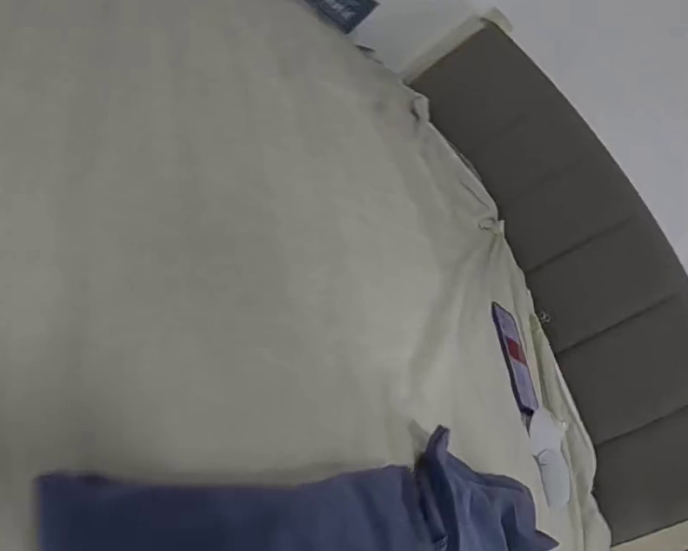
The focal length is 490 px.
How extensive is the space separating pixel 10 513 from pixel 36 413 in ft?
0.14

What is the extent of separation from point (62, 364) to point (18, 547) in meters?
0.08

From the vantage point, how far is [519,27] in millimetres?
1263

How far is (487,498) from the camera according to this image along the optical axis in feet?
1.17

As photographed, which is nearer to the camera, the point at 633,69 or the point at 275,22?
the point at 275,22

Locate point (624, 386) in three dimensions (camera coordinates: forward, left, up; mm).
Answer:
(698, -451, -155)

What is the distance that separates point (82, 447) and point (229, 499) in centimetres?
7.0

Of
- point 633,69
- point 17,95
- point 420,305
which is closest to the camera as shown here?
point 17,95

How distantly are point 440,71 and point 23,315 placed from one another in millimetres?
1179

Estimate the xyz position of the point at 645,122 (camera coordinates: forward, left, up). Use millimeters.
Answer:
(1680, -1181, 631)

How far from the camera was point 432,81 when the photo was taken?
1.17m

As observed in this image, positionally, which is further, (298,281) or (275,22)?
(275,22)

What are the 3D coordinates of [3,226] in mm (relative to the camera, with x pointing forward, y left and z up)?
(188, 152, 28)

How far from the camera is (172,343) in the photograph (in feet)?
0.77

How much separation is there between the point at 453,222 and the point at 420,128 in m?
0.29

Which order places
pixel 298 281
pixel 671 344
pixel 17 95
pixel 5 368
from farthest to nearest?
pixel 671 344, pixel 298 281, pixel 17 95, pixel 5 368

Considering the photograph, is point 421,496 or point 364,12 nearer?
point 421,496

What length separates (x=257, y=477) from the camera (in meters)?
0.23

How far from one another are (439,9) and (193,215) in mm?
1147

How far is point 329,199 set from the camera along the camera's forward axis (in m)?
0.47

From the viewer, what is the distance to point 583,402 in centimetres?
72.9

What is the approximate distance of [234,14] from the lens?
1.913 ft

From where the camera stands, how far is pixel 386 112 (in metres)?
0.85
